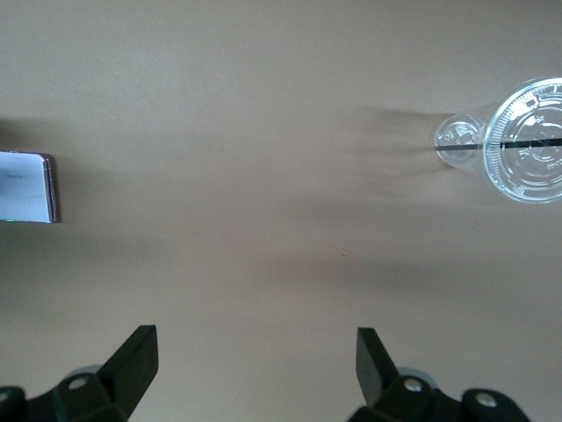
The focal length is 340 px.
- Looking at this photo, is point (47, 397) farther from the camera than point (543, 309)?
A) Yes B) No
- B
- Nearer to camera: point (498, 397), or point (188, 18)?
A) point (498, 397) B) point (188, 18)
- A
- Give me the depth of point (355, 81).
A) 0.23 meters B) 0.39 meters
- B
